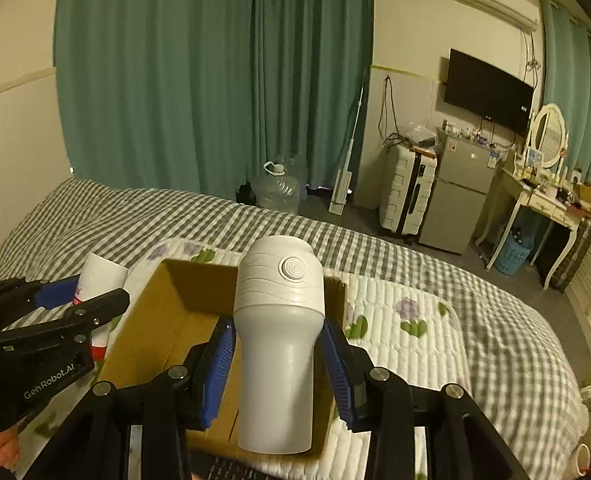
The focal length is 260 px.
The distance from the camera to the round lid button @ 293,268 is 12 cm.
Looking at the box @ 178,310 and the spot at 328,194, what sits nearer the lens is the box @ 178,310.
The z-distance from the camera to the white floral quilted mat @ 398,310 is 37 cm.
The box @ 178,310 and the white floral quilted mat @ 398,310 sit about 32 cm from each other.
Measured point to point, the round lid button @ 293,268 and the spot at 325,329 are 3 cm apart.
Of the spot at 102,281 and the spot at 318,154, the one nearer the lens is the spot at 102,281.
